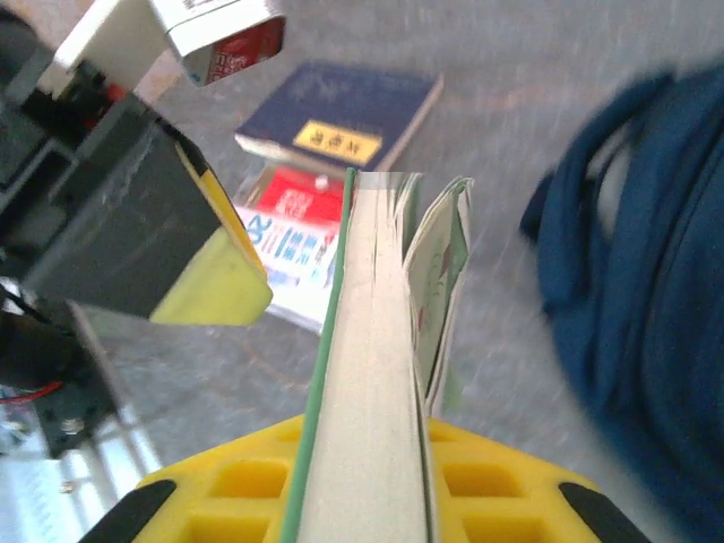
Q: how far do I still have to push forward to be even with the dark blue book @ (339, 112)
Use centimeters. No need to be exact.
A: approx. 39 centimeters
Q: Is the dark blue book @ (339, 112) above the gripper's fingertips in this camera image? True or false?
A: true
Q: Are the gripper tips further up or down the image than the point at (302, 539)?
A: up
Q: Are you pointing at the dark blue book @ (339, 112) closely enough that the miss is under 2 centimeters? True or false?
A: false
